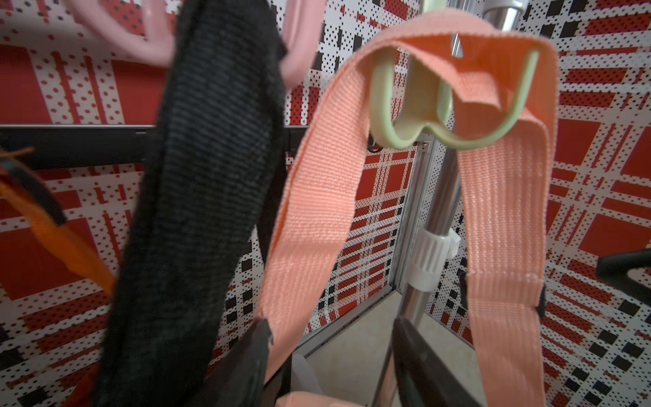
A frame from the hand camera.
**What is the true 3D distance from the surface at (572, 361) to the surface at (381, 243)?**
44.9 cm

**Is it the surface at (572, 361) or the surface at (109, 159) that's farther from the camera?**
The surface at (572, 361)

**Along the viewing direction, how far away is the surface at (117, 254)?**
26.7 cm

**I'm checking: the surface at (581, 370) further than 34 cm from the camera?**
Yep

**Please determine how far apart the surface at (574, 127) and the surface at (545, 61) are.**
50.0 cm

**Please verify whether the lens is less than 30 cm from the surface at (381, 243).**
Nope

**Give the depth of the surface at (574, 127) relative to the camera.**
41.2 cm

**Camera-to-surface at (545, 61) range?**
8.1 cm

